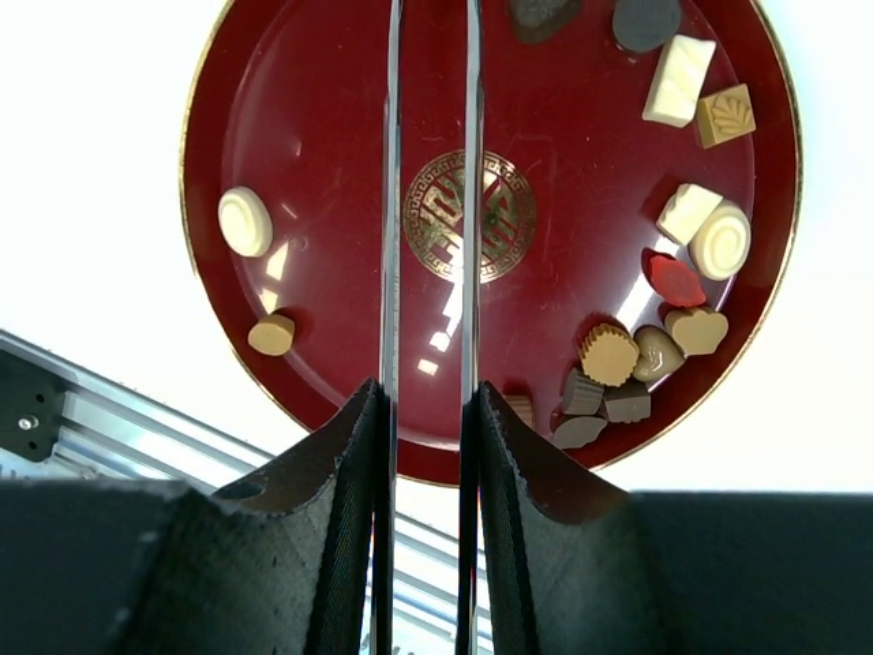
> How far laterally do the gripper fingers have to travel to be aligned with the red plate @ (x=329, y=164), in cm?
For the red plate @ (x=329, y=164): 5.6cm to the left.
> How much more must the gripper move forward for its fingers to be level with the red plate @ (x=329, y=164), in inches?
Something like 6.6in.
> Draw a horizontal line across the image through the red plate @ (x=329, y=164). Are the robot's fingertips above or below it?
The robot's fingertips appear below the red plate @ (x=329, y=164) in the image.
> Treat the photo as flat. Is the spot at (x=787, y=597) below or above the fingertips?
The spot at (x=787, y=597) appears below the fingertips in the photo.
